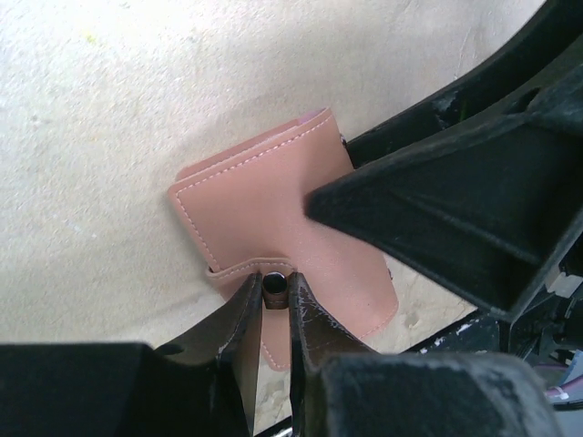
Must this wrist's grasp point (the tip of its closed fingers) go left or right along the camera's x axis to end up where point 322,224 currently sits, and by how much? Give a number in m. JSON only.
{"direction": "right", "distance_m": 0.018}

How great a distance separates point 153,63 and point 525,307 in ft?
0.504

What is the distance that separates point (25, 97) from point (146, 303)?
3.51 inches

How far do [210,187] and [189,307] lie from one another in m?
0.062

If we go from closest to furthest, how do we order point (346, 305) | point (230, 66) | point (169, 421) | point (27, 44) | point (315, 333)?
point (169, 421)
point (315, 333)
point (27, 44)
point (230, 66)
point (346, 305)

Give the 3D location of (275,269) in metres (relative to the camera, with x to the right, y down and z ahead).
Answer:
(-0.009, 0.020, 0.149)

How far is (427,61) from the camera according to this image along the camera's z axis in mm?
196

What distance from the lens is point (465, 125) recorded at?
0.103 m

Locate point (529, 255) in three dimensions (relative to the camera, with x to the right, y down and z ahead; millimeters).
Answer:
(69, 10, 103)

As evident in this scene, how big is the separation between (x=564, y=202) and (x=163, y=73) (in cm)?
14.0

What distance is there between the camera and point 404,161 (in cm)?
11.3

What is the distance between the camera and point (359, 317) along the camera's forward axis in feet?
0.566

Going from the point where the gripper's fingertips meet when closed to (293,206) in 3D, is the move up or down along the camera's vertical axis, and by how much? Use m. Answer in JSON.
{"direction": "up", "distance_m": 0.031}

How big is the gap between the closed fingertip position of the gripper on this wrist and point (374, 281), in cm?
5.2

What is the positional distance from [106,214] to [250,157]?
2.41 inches

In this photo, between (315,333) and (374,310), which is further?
(374,310)

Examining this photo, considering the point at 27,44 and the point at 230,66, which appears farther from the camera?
the point at 230,66

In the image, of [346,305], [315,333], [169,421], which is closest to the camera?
[169,421]

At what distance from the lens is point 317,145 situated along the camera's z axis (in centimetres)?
14.2

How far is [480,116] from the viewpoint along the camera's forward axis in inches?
3.95

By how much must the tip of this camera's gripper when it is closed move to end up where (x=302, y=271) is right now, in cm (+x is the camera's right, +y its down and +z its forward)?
(1.1, -0.3, 0.8)

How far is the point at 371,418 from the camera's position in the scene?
29 mm

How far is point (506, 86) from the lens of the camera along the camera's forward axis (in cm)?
13.8

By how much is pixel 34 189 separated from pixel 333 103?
131 millimetres

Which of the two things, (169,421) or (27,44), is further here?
(27,44)

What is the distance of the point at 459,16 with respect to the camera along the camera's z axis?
199 mm

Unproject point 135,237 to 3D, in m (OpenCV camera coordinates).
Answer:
(-0.066, 0.006, 0.145)
